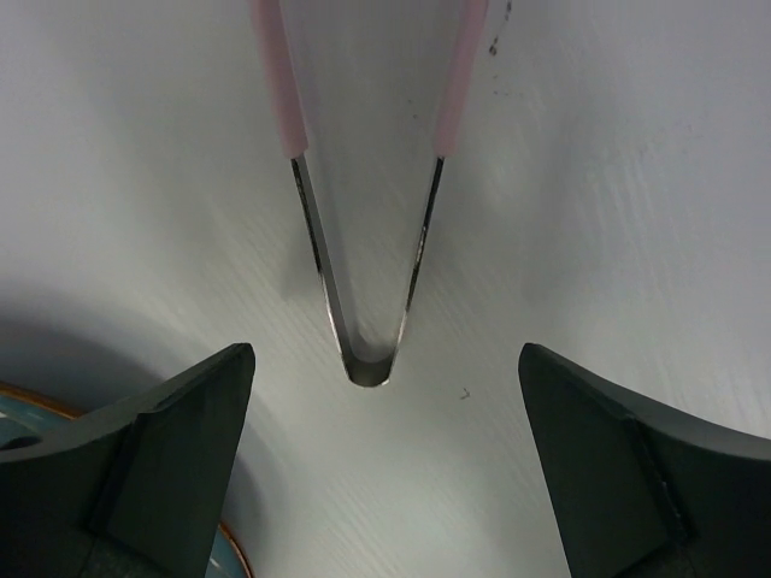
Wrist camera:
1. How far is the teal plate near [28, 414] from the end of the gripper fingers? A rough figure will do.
~13 centimeters.
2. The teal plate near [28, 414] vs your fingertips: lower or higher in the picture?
Lower.
